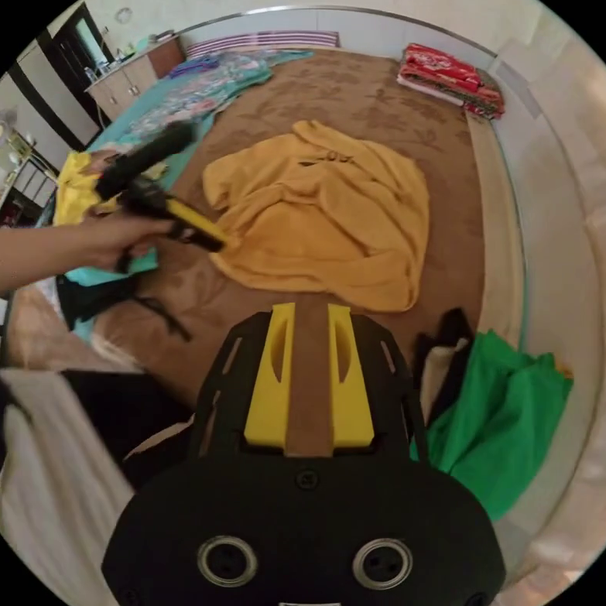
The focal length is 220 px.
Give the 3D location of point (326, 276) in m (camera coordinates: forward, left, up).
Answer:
(0.461, -0.049, 0.056)

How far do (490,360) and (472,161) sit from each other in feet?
2.356

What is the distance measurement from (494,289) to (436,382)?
30.0 cm

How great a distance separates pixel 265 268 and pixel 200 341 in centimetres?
21.7

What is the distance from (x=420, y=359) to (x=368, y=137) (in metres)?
0.680

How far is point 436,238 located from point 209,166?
0.669m

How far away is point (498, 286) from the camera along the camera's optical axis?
1.419ft

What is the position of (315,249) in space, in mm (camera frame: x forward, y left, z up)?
(482, -28, 120)

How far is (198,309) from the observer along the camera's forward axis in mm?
463

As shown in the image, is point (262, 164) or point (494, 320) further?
point (262, 164)

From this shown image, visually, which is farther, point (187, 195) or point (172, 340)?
point (187, 195)

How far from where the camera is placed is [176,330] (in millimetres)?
451

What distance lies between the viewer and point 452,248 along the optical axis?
0.465m

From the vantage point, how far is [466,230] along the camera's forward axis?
1.560 feet

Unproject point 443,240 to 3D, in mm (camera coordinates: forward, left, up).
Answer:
(471, -353, 159)

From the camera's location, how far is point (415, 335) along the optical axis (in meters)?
0.422

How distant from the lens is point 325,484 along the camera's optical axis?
0.140 ft

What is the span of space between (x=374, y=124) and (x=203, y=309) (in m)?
0.814

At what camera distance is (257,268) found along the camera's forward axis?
47.6 cm

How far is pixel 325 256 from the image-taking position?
476 mm
